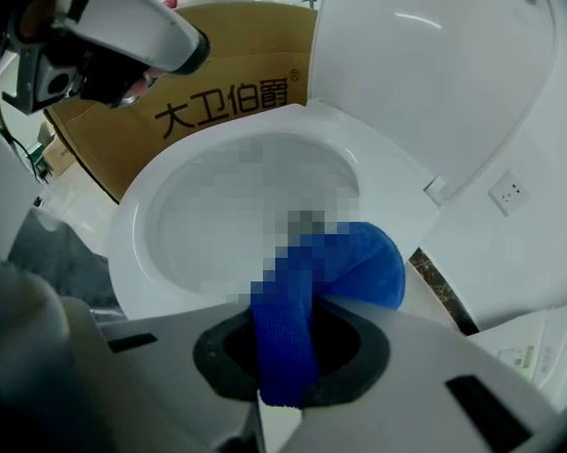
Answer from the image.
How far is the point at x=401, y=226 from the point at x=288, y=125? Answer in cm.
Somewhere around 25.2 cm.
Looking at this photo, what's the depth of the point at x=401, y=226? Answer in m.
Looks like 0.151 m.
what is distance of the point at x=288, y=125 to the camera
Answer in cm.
It's roughly 25.7 cm from the lens.
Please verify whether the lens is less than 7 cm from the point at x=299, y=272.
nope
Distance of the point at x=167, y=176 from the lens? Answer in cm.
The camera is 20.7 cm from the point at x=167, y=176.
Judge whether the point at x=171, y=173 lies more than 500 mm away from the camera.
nope
